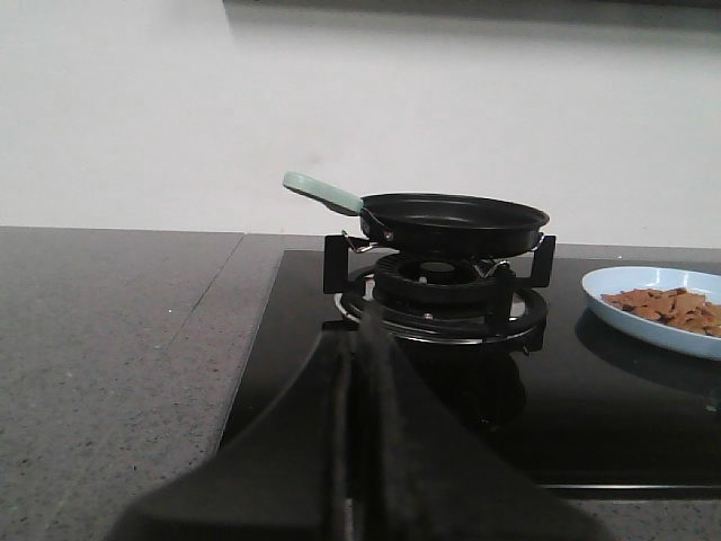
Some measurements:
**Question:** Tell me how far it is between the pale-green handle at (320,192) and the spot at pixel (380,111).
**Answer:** 35.0 cm

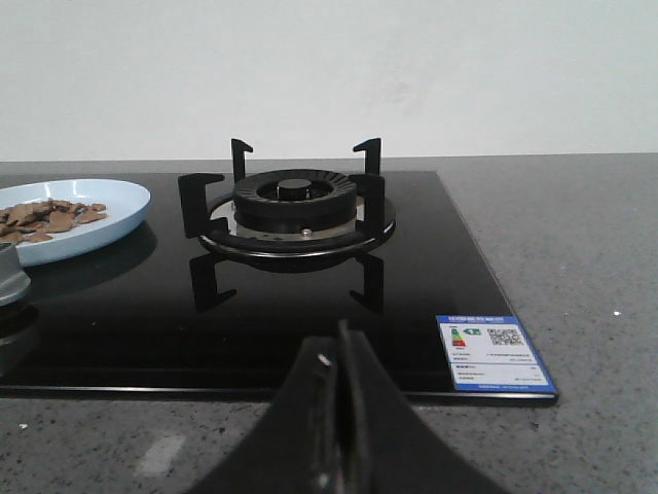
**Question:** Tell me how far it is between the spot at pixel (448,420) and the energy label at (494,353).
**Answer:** 5.1 cm

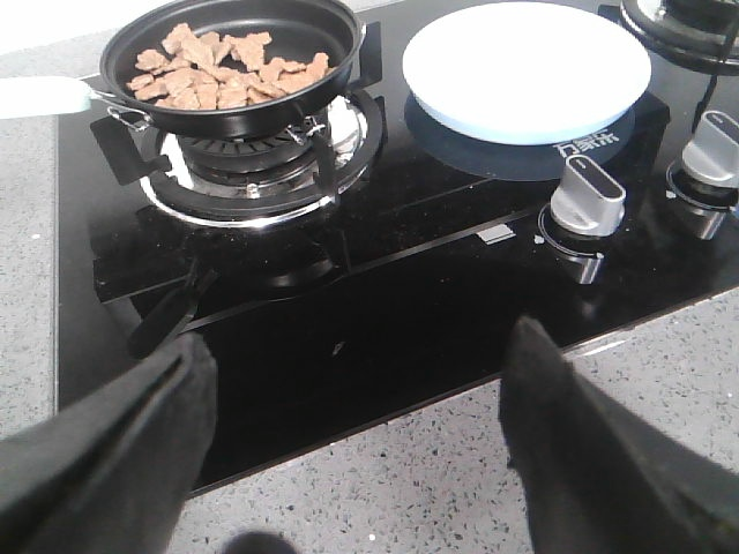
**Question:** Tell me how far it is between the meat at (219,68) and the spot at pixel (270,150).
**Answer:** 6.1 cm

